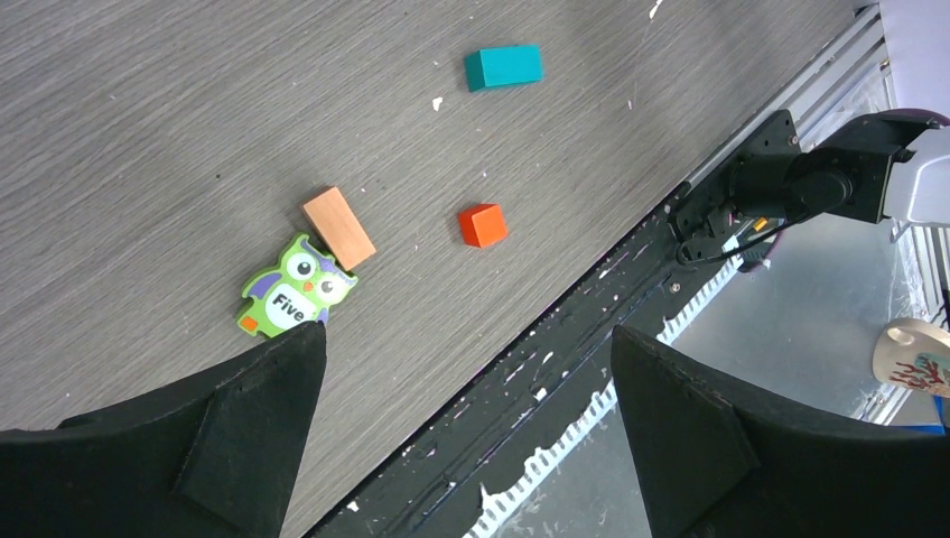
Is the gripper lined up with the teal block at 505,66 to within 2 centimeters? Nope.
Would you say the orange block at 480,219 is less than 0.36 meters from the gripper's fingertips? Yep.
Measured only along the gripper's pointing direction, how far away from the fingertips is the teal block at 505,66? 10 inches.
